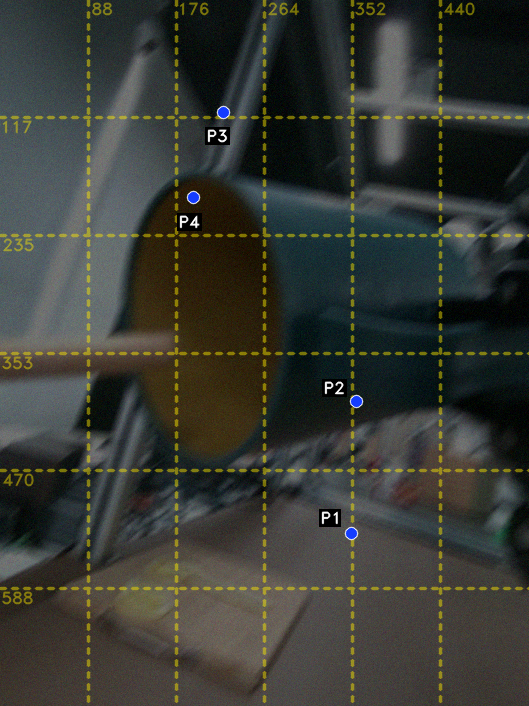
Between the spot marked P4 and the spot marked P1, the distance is 1522 mm.
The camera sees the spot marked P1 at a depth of 1542 mm.
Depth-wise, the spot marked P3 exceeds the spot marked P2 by 702 mm.
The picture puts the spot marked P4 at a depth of 154 mm.
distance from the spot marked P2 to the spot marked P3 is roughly 817 mm
